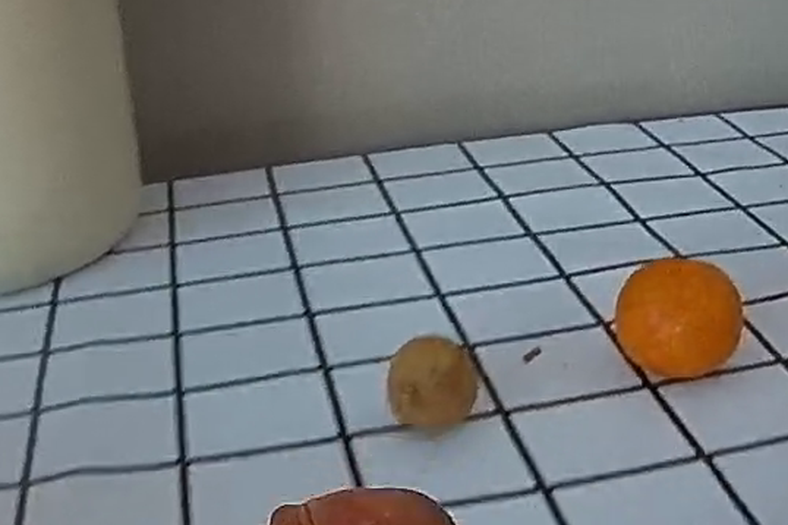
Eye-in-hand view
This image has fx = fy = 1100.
### For someone facing the camera, would it be right to tell them the tan fruit at pixel [432, 380] is on their right compared to the orange at pixel [678, 314]?
[A] no [B] yes
[B]

### If I stand where the camera is, which way do I move my hand to go from the orange at pixel [678, 314] to the tan fruit at pixel [432, 380], left or right?
[A] left [B] right
[A]

